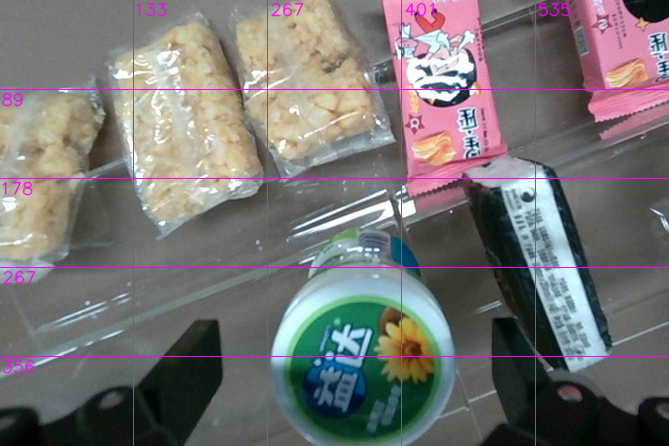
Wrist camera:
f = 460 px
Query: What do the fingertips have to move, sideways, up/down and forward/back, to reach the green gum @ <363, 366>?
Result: The end effector reaches the green gum @ <363, 366> with its fingertips after moving 0.1 inches to the right, 0.1 inches down and 0.9 inches back.
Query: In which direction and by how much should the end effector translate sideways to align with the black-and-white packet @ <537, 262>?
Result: The TCP must translate sideways to align with the black-and-white packet @ <537, 262>, by 2.4 inches to the right.
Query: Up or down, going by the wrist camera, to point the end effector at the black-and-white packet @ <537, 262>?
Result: To face the black-and-white packet @ <537, 262> head-on, the arm should shift in its camera frame up.
